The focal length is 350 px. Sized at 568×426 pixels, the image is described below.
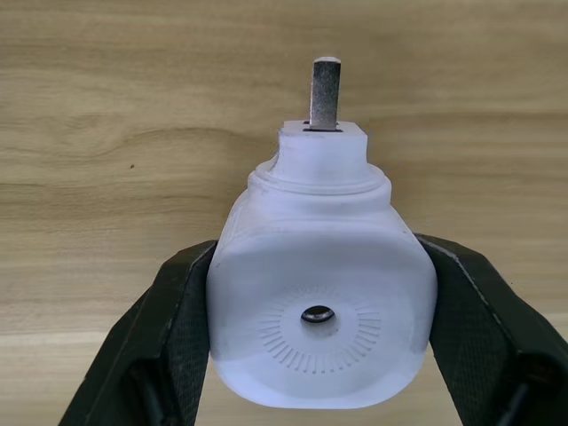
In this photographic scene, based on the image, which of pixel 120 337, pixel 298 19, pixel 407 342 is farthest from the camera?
pixel 298 19

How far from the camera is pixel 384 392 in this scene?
0.089 m

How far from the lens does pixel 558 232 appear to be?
0.130 m

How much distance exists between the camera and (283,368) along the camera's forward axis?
0.086 m

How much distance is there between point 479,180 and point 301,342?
0.287ft

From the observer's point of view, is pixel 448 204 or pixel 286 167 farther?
pixel 448 204

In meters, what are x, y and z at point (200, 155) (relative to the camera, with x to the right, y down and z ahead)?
(-0.028, -0.018, 0.116)

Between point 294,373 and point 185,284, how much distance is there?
37 millimetres

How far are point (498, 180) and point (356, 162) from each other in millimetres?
76

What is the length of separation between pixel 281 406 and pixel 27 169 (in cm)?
11.0

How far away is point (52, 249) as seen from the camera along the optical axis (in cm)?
12.4

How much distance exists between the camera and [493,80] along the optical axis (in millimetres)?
114

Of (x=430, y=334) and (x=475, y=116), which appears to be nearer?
(x=430, y=334)

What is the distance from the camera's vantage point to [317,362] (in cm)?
8.6

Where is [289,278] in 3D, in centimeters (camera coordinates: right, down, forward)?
(0.1, 1.5, 7.8)

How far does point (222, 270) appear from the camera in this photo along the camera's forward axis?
0.078 metres

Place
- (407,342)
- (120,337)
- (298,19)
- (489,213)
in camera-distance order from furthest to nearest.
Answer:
1. (489,213)
2. (298,19)
3. (407,342)
4. (120,337)

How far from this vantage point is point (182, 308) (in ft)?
0.224

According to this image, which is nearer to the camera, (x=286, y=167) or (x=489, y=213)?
(x=286, y=167)

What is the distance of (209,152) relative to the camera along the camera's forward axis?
0.379 feet

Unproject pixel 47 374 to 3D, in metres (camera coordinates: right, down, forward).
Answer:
(-0.095, 0.066, 0.138)

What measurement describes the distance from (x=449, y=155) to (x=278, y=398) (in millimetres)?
95

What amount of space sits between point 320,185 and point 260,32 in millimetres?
59
